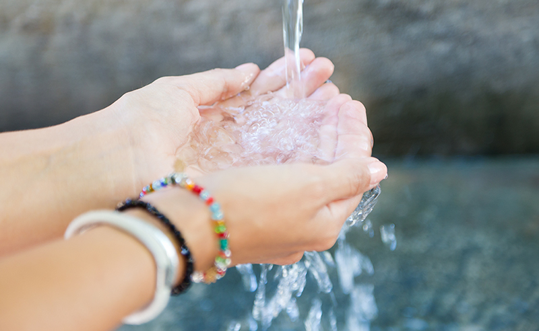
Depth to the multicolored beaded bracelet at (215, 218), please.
0.306 m
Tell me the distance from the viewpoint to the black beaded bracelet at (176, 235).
0.285 m
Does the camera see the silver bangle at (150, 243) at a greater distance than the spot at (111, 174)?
no
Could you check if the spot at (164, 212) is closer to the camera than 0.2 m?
no
